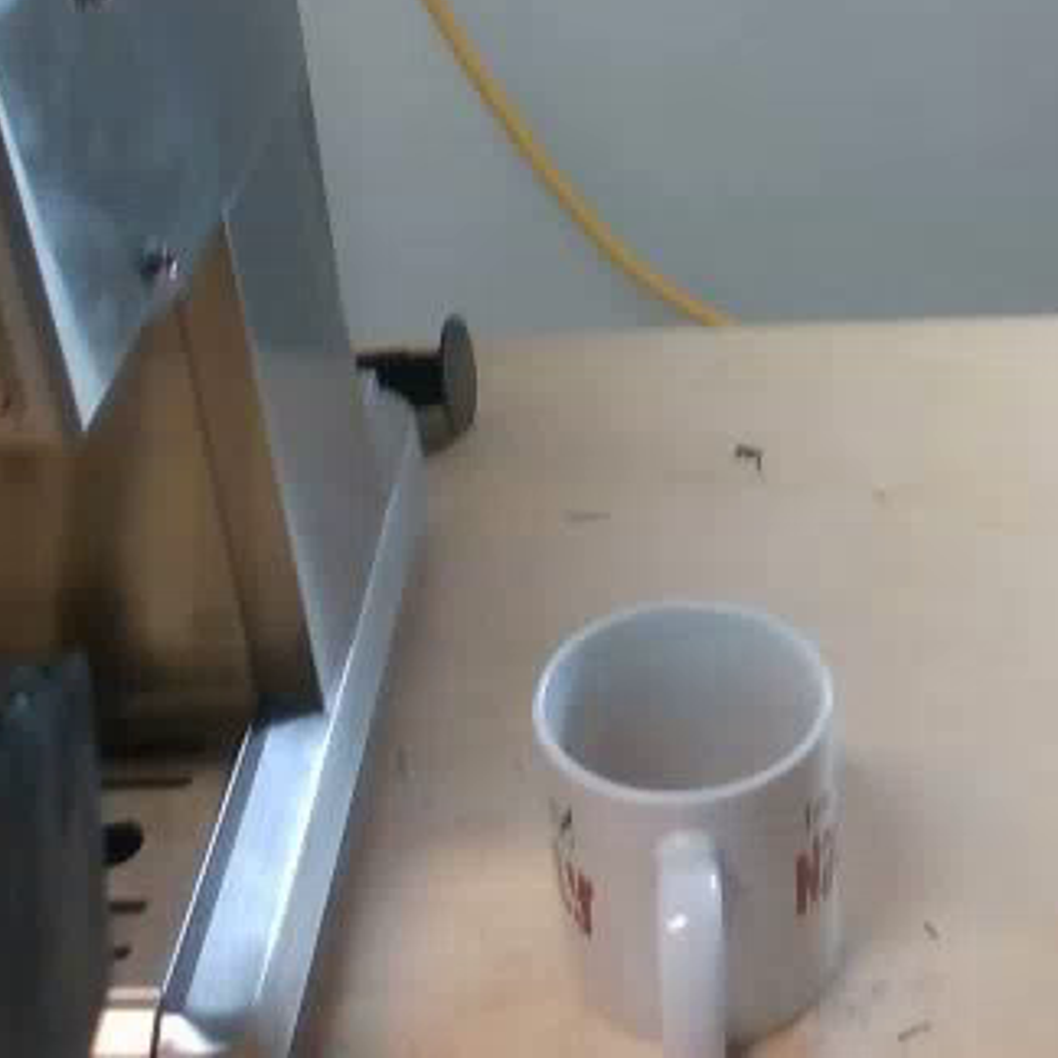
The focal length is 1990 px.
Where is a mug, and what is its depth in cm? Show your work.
Pixel: (684, 716)
Edge pixels: (552, 841), (836, 819)
Span in the image = sqrt((836 - 552)^2 + (841 - 819)^2) = 285 px
Real span: about 7.6 cm
Depth = focal length * real span / span in the image = 1990 * 7.6 / 285 = 53.1 cm
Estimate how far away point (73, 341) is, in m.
0.43
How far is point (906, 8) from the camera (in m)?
1.33
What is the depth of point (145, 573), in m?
0.59
